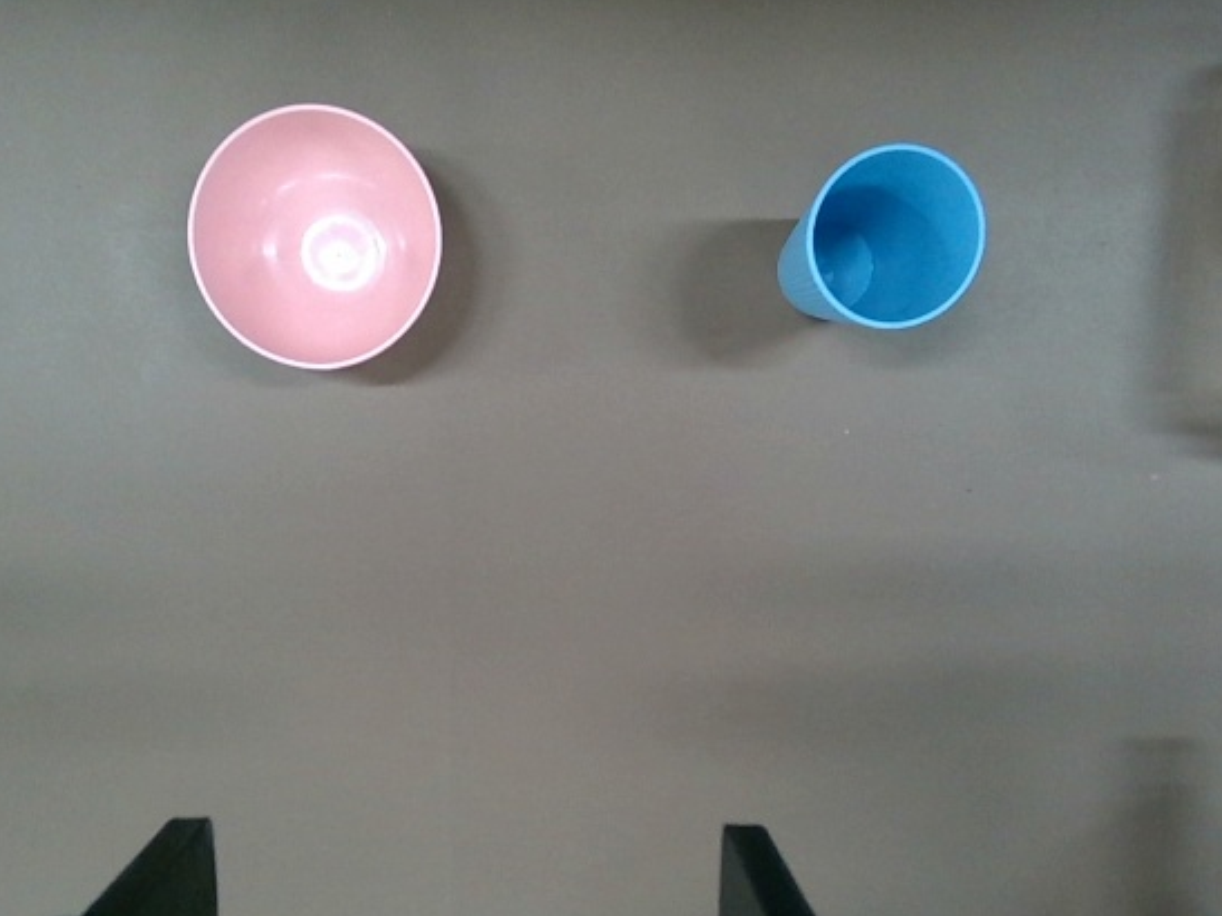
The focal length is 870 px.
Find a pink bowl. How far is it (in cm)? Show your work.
Pixel: (316, 229)
Edge pixels: (314, 106), (314, 367)
Span in the image = 367 - 106 = 261 px
Actual span ~ 13.7 cm
Distance from the camera = focal length * actual span / span in the image = 870 * 13.7 / 261 = 45.7 cm
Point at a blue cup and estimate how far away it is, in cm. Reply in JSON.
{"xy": [888, 251], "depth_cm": 47.8}
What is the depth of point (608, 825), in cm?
55.9
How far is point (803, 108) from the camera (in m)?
0.491
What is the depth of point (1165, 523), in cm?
52.1
